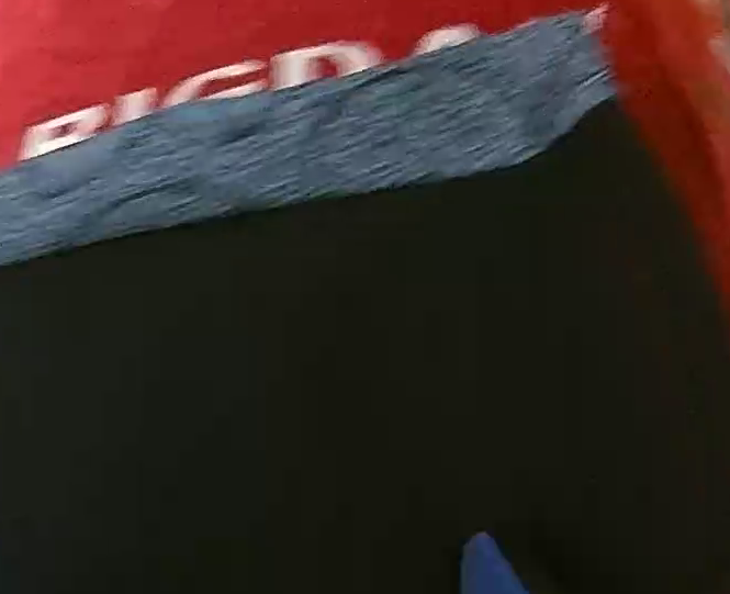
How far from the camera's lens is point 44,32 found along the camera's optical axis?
235 millimetres

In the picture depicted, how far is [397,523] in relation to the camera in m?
0.141

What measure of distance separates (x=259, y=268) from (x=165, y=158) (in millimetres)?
42

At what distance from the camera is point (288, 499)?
0.145m

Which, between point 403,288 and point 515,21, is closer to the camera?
point 403,288

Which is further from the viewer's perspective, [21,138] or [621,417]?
[21,138]

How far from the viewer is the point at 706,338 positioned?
14.5cm

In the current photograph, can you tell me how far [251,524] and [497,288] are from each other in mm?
78

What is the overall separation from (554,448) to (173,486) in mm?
87

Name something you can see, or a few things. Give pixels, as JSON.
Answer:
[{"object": "grey patterned band", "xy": [138, 156]}]

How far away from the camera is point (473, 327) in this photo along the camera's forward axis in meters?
0.154

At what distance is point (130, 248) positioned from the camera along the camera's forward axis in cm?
17.0

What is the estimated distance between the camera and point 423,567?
13.7 centimetres

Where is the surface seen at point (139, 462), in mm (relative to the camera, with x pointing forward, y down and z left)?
(151, 39, 53)

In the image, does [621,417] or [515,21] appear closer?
[621,417]

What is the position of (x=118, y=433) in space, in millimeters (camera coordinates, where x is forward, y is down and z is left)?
(154, 33, 59)

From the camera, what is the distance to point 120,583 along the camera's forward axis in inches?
5.57

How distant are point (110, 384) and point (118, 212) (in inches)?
1.84
